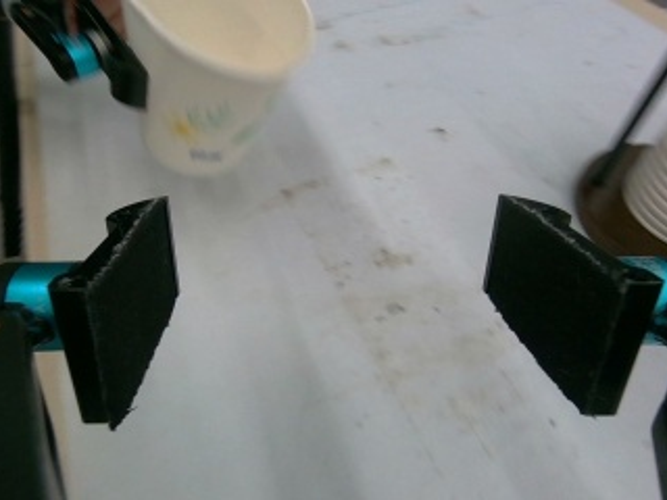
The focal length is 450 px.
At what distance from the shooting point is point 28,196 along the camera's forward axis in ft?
0.88

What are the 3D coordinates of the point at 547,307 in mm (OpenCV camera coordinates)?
(42, 11, 93)

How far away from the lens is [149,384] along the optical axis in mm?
201

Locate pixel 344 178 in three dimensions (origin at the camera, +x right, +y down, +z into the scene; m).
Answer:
(0.007, -0.045, 0.285)

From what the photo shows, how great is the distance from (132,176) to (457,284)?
0.21 metres

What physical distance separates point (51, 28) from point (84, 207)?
0.12 meters

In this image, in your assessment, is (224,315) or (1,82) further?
(1,82)

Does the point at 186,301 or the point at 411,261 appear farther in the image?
the point at 411,261

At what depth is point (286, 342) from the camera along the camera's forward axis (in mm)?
217

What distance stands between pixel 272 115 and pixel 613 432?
0.27 metres

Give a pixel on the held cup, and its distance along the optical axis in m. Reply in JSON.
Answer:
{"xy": [213, 86], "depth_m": 0.177}

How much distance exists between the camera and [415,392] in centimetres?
20.6

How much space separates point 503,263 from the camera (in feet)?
0.36

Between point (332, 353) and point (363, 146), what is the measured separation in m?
0.15

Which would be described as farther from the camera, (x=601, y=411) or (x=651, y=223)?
(x=651, y=223)

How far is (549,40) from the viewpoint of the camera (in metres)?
0.39

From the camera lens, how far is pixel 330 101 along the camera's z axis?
333 mm

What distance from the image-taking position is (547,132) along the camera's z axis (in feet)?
1.05
